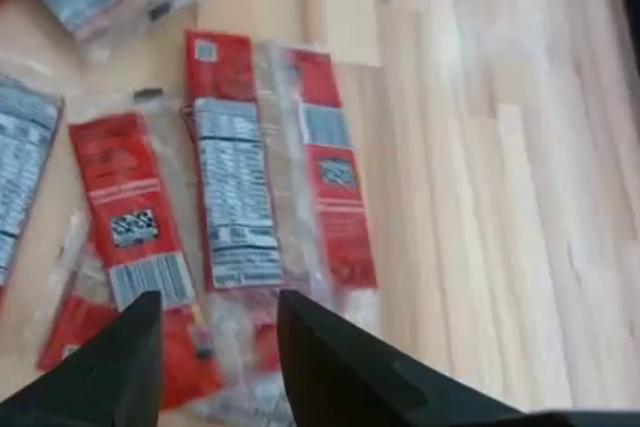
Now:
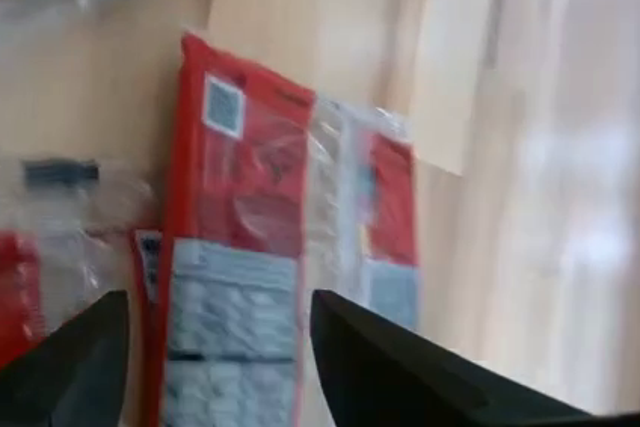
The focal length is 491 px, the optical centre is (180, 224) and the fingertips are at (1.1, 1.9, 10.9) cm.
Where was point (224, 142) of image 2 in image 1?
[208, 63]
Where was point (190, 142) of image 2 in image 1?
[193, 66]
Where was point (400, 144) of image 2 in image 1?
[316, 53]
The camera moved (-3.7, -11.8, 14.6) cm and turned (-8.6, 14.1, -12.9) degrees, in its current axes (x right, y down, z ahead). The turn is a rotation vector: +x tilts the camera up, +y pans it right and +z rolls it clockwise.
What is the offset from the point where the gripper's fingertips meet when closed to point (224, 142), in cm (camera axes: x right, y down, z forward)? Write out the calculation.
Same point in image 1: (208, 63)
Lens distortion: small
With the camera's turn undone = (208, 63) rotated by (8.6, -14.1, 12.9) degrees = (132, -28)
Parallax in y = -28 − 142 = -170 px
Pixels from centre = -28 − 224 = -252 px
Depth = (focal length × move down − pixels from centre × move ahead) / parallax = (491 × (-11.8) − (-252) × 14.6) / (-170) = (-5793.8 − (-3679.2)) / (-170) = -2114.6 / (-170) = 12.4 cm
Right of the camera = (x − centre x) × depth / focal length = (224 − 180) × 12.4 / 491 = 1.1 cm
Down from the camera = (y − centre y) × depth / focal length = (142 − 224) × 12.4 / 491 = -2.1 cm
Offset = (right, down, depth) − fingertips = (1.1, -2.1, 12.4) − (1.1, 1.9, 10.9) = (0.0, -4.0, 1.5) cm
Between the fingers? no
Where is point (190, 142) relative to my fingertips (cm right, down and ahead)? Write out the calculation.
Same point in image 1: (193, 66)
Lens distortion: small
With the camera's turn undone = (193, 66) rotated by (8.6, -14.1, 12.9) degrees = (115, -30)
Parallax in y = -30 − 142 = -172 px
Pixels from centre = -30 − 224 = -254 px
Depth = (focal length × move down − pixels from centre × move ahead) / parallax = (491 × (-11.8) − (-254) × 14.6) / (-172) = (-5793.8 − (-3708.4)) / (-172) = -2085.4 / (-172) = 12.1 cm
Right of the camera = (x − centre x) × depth / focal length = (190 − 180) × 12.1 / 491 = 0.2 cm
Down from the camera = (y − centre y) × depth / focal length = (142 − 224) × 12.1 / 491 = -2.0 cm
Offset = (right, down, depth) − fingertips = (0.2, -2.0, 12.1) − (1.1, 1.9, 10.9) = (-0.9, -3.9, 1.2) cm
Between the fingers? no
